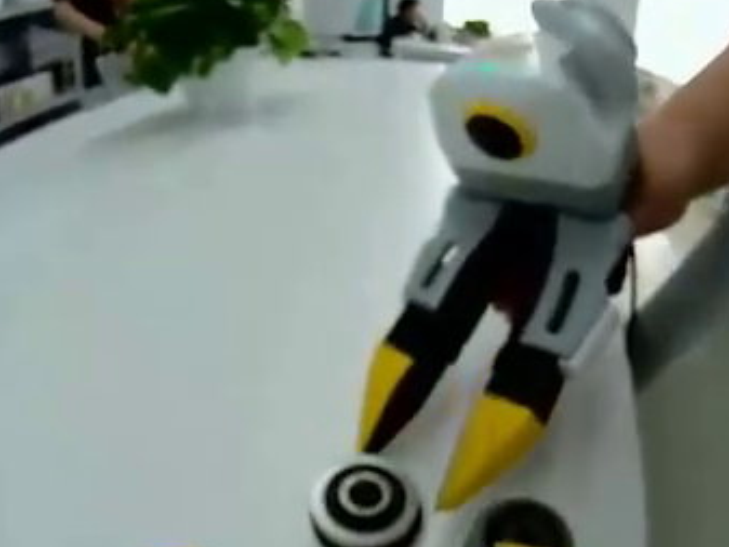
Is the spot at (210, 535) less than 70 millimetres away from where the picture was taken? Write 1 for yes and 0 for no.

0

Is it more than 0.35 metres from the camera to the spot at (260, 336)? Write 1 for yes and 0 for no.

0

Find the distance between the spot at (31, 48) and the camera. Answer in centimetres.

Estimated at 186.1 centimetres.

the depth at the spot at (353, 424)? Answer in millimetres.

That's 210 millimetres.

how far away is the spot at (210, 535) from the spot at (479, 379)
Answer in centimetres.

I get 15.7 centimetres.

